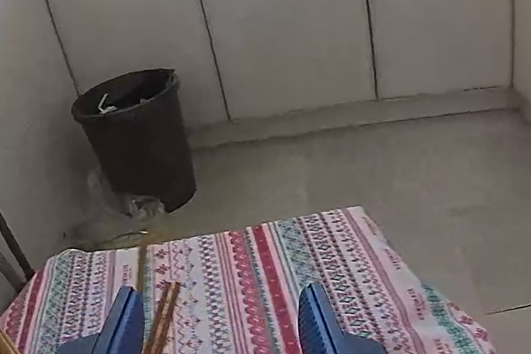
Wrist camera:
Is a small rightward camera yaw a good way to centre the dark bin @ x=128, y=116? no
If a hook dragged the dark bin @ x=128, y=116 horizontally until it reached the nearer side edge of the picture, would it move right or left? left
